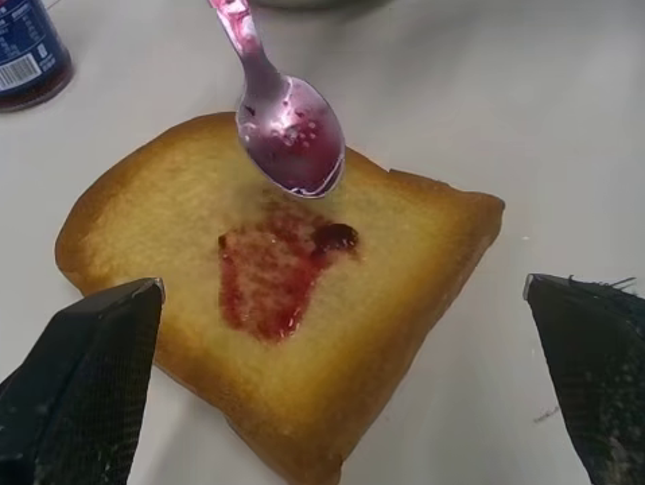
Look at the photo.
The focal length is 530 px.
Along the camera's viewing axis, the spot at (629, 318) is seven centimetres out.
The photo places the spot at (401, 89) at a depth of twenty-six centimetres.
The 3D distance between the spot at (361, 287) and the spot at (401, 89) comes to thirteen centimetres.
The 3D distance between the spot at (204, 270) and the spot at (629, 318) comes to thirteen centimetres.
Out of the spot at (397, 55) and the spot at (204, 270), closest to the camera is the spot at (204, 270).
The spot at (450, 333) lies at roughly eighteen centimetres from the camera.
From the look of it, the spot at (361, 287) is sixteen centimetres from the camera.
